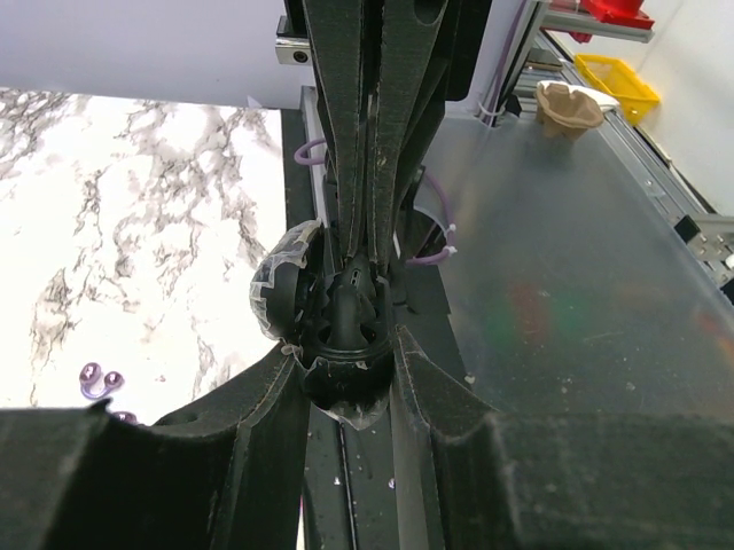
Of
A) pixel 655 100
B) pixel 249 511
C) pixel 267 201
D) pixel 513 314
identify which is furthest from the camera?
pixel 655 100

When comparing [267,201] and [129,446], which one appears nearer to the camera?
[129,446]

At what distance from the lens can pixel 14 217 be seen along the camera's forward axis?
43.6 cm

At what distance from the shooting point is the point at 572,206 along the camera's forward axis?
0.621 meters

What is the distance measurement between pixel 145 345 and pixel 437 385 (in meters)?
0.353

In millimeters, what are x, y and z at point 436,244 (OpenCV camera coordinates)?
(77, -42, 523)

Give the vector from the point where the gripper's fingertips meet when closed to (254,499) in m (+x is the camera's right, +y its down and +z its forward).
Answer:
(-0.011, 0.015, -0.081)

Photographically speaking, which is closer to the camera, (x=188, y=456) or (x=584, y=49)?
(x=188, y=456)

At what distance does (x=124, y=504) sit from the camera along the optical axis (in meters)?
0.039

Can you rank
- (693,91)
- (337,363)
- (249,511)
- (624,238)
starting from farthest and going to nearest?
(693,91) → (624,238) → (337,363) → (249,511)

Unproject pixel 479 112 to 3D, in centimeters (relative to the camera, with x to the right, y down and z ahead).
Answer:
(17.7, -27.0, 72.2)

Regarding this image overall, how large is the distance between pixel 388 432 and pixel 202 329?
0.611 ft

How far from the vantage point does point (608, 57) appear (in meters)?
2.706

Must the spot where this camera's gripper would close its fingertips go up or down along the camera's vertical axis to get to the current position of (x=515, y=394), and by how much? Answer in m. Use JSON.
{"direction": "down", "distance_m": 0.088}

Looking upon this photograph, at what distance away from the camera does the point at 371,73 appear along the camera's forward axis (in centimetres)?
13.1

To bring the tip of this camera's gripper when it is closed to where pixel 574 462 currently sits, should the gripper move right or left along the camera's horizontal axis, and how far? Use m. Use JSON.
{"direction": "right", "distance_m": 0.021}

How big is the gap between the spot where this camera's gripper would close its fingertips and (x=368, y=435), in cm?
24.6

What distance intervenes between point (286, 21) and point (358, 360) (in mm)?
145

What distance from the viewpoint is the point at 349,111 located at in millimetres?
131

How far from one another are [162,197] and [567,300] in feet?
1.524

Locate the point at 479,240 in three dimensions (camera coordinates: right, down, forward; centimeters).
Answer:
(13.2, -4.9, 54.2)

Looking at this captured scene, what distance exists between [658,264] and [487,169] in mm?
256

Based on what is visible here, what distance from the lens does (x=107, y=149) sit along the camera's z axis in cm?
52.2

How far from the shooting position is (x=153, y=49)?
0.588m

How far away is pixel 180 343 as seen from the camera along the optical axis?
0.387m

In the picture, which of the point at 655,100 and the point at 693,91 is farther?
the point at 655,100

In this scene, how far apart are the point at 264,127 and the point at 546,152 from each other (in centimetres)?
42.9
